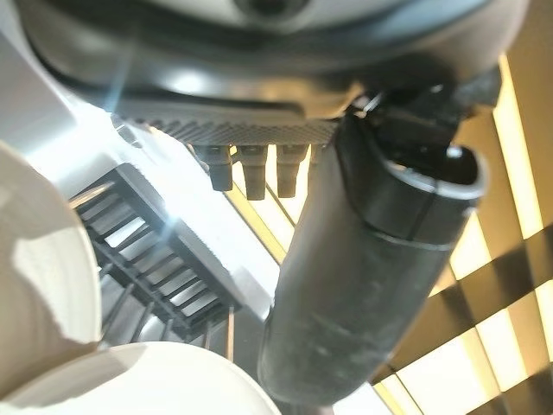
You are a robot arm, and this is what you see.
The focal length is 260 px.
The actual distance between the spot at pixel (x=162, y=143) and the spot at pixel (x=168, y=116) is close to 26.7 cm.
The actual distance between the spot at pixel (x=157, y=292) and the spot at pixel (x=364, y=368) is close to 28.6 cm.
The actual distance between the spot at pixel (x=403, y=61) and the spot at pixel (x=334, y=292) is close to 5.1 cm.
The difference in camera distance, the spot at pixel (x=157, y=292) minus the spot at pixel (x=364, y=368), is 22.4 cm.
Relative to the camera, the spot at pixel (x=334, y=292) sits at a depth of 6.5 cm.
